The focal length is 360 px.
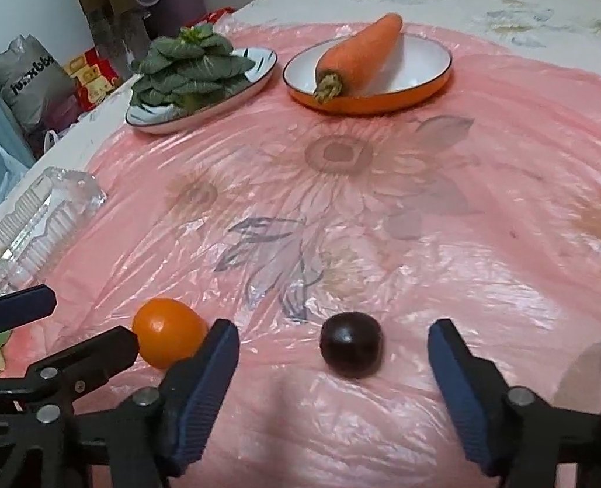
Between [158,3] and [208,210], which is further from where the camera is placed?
[158,3]

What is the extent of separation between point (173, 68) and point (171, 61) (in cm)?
1.0

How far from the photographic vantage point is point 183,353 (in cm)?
16.7

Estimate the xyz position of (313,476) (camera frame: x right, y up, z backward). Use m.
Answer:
(0.003, -0.097, -0.127)

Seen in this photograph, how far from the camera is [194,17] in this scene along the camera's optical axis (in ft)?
5.512

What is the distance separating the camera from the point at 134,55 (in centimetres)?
153.6

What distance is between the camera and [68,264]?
25.0 centimetres

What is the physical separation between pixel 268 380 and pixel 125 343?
0.220 feet

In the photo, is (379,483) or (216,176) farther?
(216,176)

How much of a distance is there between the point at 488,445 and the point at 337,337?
3.61 inches

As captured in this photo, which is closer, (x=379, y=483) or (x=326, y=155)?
(x=379, y=483)

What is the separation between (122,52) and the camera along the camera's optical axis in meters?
1.486

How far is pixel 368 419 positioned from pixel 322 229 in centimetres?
11.1

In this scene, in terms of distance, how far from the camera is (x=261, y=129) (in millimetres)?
295

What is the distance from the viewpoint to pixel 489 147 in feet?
0.736

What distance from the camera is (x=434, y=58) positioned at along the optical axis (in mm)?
308

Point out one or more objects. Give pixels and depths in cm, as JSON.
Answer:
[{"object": "orange", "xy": [169, 333], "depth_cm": 16.7}, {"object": "dark plum", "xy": [351, 344], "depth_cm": 14.7}]

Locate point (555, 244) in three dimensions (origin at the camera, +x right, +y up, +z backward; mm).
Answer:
(140, -1, -163)
